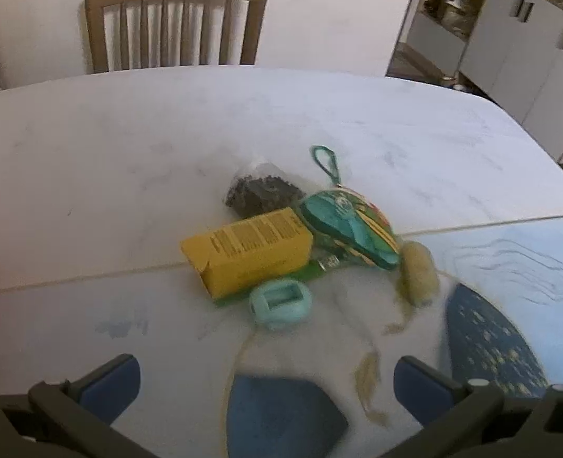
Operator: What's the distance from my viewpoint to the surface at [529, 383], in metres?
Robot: 0.222
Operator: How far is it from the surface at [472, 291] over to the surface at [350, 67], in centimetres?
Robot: 99.4
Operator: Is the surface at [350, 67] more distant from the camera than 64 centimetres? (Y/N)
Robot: Y
